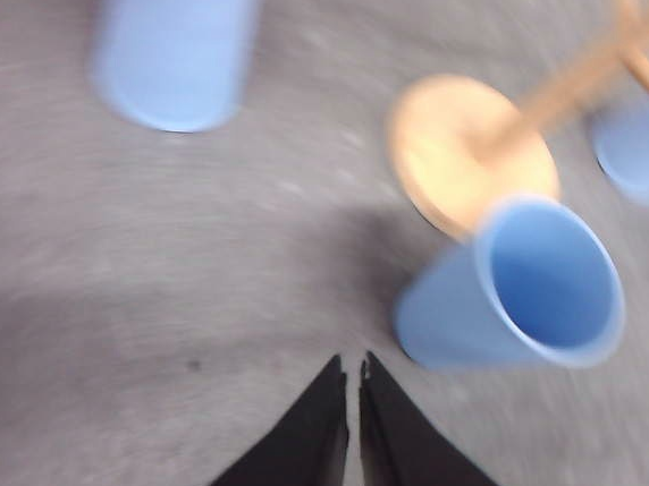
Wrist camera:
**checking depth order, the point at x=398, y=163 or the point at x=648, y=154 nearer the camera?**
point at x=398, y=163

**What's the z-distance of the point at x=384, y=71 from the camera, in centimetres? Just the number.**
41.1

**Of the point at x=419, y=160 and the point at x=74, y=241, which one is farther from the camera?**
point at x=419, y=160

